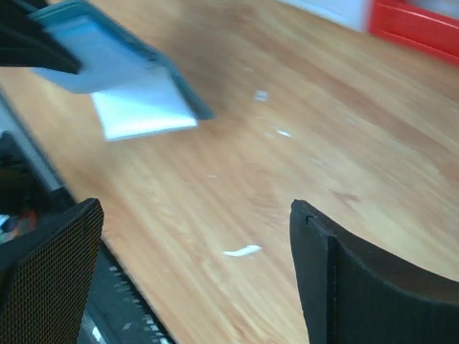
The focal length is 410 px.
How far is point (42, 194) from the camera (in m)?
0.507
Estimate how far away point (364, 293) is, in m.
0.077
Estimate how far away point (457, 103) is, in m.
0.278
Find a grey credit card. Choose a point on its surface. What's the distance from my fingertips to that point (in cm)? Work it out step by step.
Where the fingertips would meet: at (195, 212), depth ≈ 14.9 cm
Grey credit card: at (146, 102), depth ≈ 33.0 cm
Ahead = object depth - fingertip depth = 33.0 - 14.9 = 18.1 cm
Right of the fingertips ≈ -4.7 cm
Down from the fingertips ≈ -6.4 cm
Straight-line distance = √(ahead² + right² + down²) = √(18.1² + (-4.7)² + (-6.4)²) = 19.8 cm
